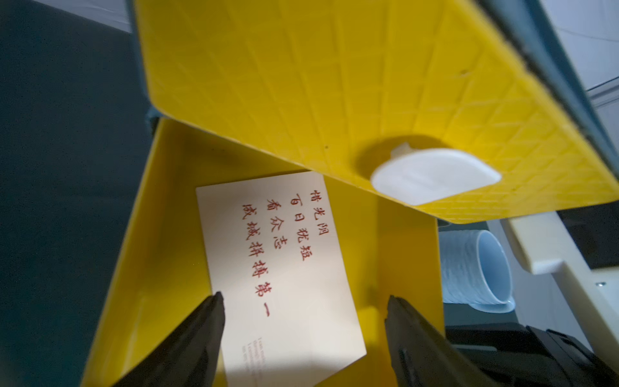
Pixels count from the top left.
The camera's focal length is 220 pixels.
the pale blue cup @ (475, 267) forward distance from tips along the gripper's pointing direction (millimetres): 142
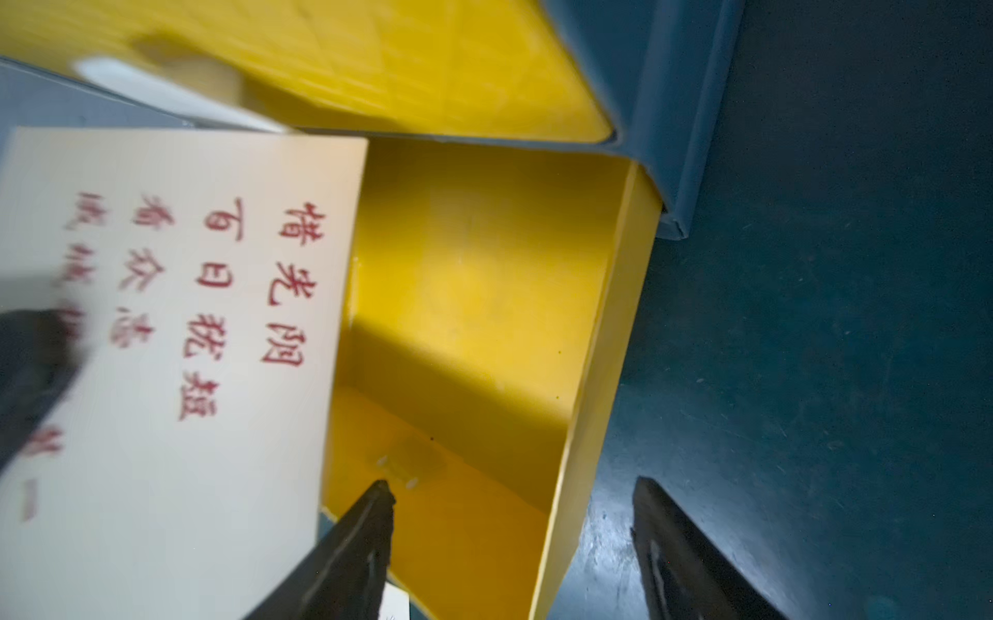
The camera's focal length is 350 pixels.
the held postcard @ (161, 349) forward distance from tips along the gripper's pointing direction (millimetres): 14
